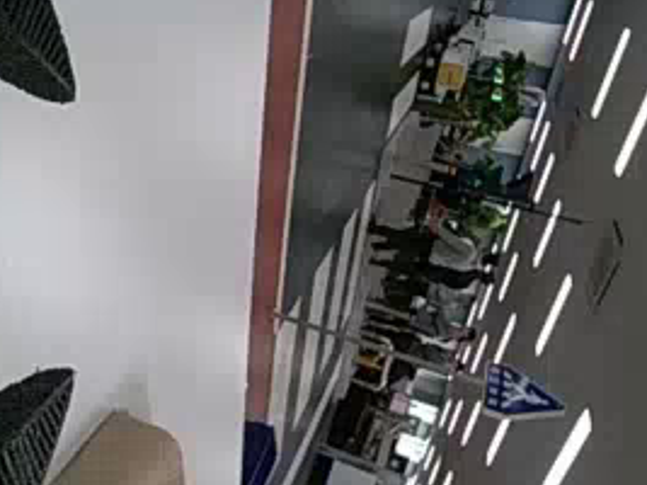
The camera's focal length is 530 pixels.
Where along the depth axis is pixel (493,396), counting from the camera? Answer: about 10.9ft
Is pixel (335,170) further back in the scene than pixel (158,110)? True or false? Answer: true
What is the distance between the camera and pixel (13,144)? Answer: about 0.9ft
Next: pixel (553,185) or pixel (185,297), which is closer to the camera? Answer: pixel (185,297)
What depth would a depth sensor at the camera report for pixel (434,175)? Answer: about 28.1ft
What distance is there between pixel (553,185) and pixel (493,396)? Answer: about 19.8ft
